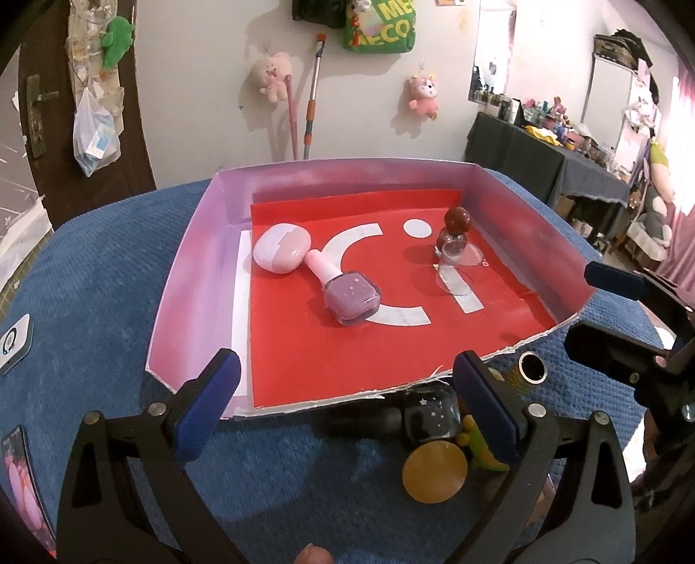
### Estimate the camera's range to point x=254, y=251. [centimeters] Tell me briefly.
Roughly 22.6 centimeters.

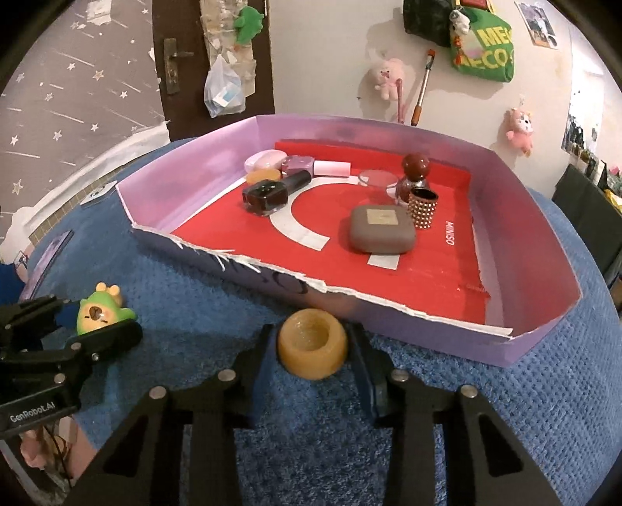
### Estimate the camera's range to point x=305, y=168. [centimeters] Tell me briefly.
Roughly 24.5 centimeters.

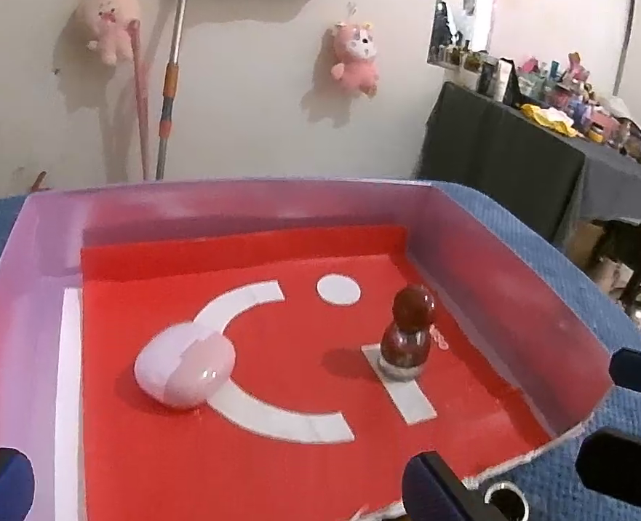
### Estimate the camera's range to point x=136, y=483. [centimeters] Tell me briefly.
Roughly 16.9 centimeters.

